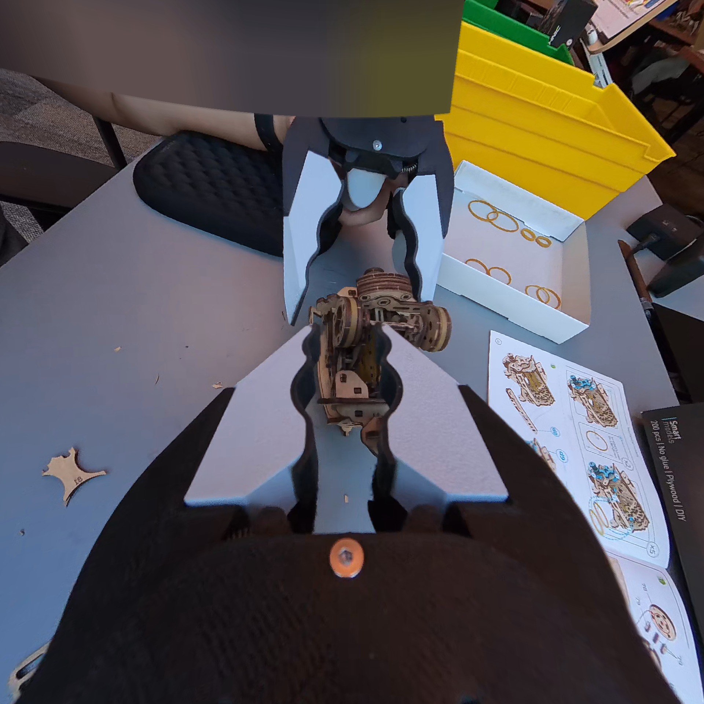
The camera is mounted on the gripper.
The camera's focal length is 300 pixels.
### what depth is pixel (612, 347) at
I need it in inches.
12.3 in.

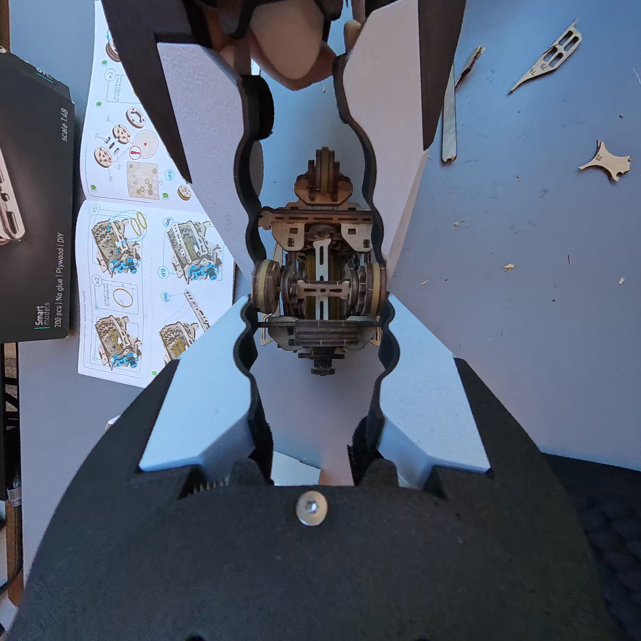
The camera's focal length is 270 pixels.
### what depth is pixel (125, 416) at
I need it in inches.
2.8 in.

